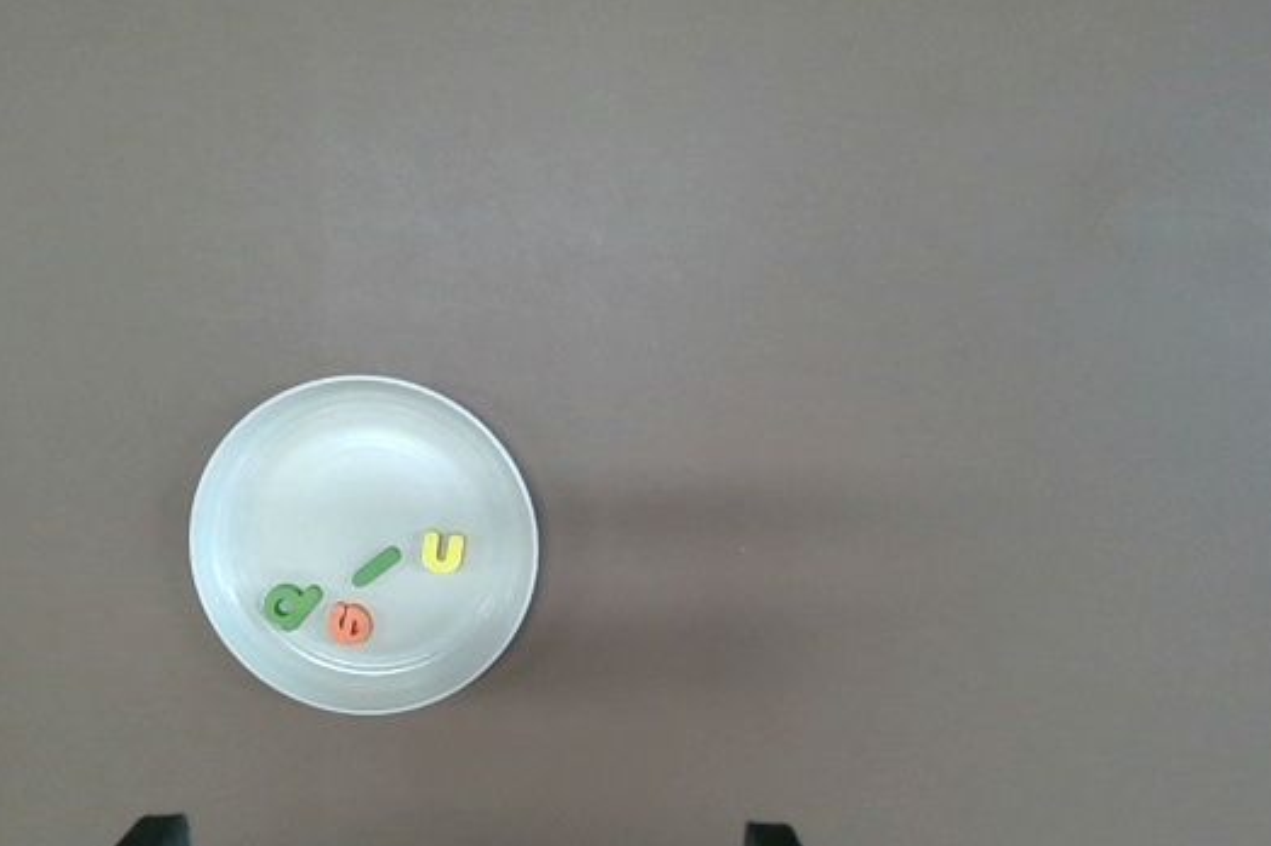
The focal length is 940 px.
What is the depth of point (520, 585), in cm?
54.5
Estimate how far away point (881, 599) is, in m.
0.562
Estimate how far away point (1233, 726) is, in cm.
57.2
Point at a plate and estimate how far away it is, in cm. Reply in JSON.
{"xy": [362, 510], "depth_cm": 55.3}
